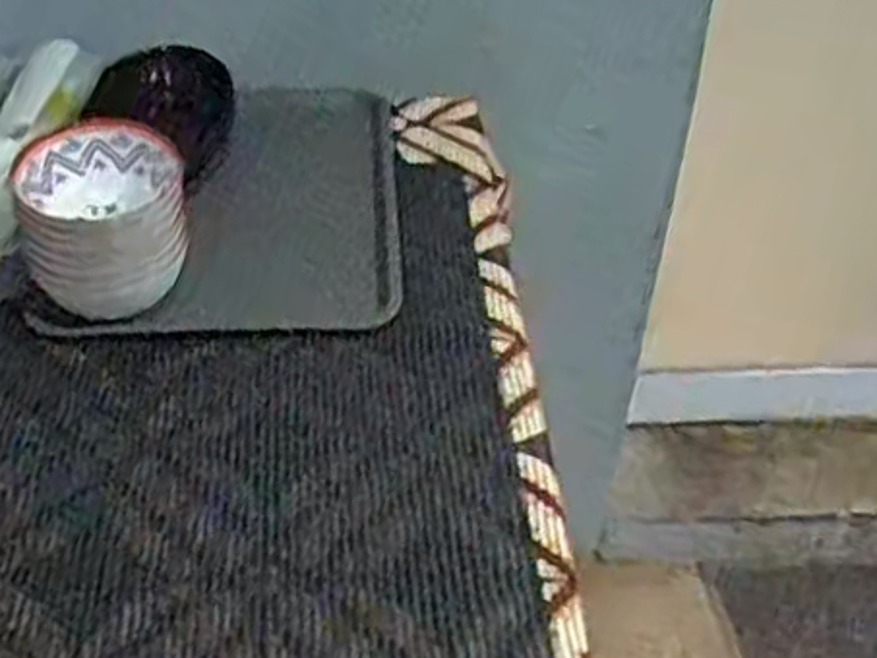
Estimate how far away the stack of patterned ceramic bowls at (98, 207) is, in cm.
88.7
